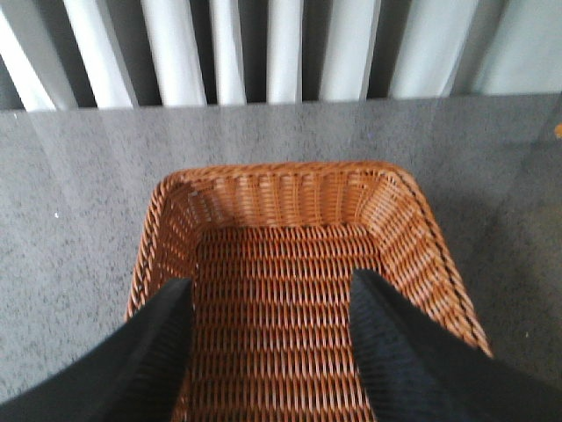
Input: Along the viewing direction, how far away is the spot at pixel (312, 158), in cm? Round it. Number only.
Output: 53
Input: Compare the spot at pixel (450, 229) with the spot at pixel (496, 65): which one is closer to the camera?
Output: spot at pixel (450, 229)
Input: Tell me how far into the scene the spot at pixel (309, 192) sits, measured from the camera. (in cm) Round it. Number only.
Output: 42
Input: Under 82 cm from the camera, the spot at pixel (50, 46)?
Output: Yes.
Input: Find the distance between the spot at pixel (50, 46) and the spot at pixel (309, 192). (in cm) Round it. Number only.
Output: 38
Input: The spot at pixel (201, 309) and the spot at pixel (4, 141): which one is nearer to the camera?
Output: spot at pixel (201, 309)
